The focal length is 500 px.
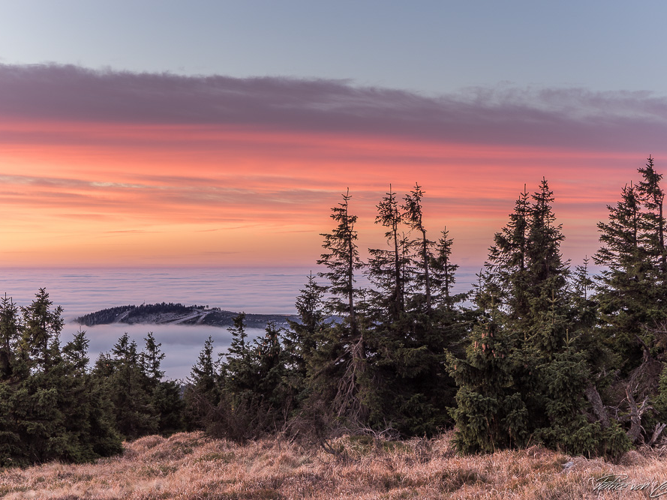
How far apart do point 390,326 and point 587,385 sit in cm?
1221

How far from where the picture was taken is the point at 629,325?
2685 cm

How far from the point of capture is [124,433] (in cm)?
3829

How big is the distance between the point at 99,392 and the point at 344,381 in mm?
12636

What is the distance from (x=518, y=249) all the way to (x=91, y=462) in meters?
22.4

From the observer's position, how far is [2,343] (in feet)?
73.8

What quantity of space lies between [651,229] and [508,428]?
799 inches

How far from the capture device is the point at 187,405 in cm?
3383

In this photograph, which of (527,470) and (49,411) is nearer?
(527,470)

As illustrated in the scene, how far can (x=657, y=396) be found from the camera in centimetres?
1593

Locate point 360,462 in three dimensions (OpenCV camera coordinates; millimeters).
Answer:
(658, 5179, 12288)

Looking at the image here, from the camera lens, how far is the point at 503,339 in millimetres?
13465

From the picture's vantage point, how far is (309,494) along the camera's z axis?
9.78 metres

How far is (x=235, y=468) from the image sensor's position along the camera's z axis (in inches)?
530

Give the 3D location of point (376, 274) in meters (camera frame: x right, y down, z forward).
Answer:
(2.18, 1.27, 25.70)

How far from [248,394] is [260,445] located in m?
8.16

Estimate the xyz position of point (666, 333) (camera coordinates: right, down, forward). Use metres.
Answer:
(16.22, 4.10, 24.71)

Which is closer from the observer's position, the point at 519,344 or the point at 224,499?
the point at 224,499

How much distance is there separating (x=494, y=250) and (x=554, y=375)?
571 inches

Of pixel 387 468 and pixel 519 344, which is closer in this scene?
pixel 387 468

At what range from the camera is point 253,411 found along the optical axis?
95.4 feet

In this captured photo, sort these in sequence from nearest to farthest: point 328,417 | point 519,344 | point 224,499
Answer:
point 224,499 → point 519,344 → point 328,417

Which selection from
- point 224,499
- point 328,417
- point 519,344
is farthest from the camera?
point 328,417
